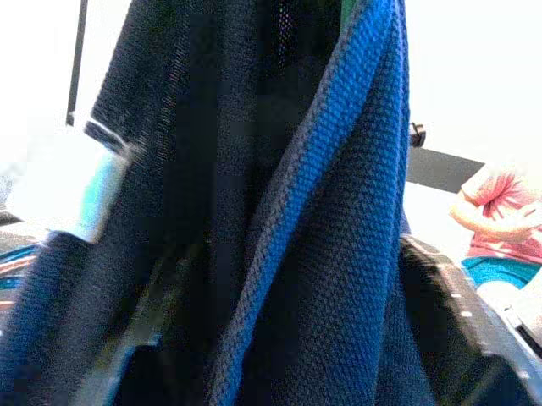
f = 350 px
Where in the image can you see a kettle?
I can't answer that: there isn't a kettle in the photo.

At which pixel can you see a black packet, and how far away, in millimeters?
I can't find the black packet in this picture.

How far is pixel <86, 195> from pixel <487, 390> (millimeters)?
Roughly 87 mm in a straight line.

